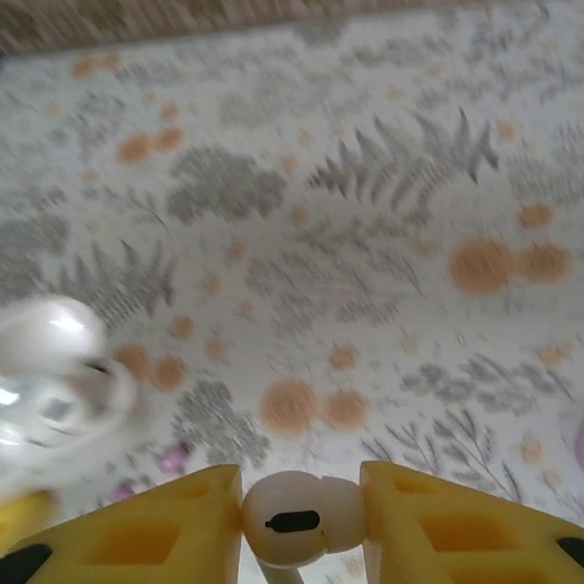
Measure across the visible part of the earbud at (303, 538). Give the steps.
Real span ≈ 2.0 cm
Edges: (246, 538), (364, 538)
Span in the image = 364 − 246 = 118 px
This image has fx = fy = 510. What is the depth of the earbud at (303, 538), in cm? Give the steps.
Distance = focal length × real span / span in the image = 510 × 2.0 / 118 = 8.6 cm
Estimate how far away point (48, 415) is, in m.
0.124
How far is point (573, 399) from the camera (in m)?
0.312
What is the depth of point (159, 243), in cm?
46.3
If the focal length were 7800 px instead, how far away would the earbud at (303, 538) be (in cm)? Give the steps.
Distance = focal length × real span / span in the image = 7800 × 2.0 / 118 = 132.2 cm
